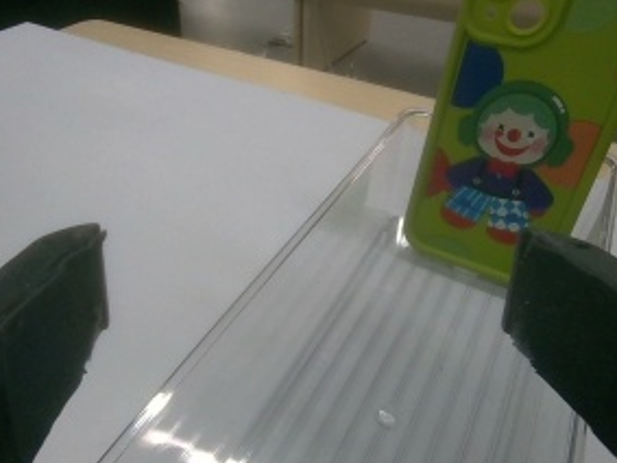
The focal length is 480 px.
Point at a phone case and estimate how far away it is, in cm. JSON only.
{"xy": [543, 116], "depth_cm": 21.0}
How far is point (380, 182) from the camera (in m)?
0.316
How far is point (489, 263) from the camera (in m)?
0.245
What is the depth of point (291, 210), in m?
0.308
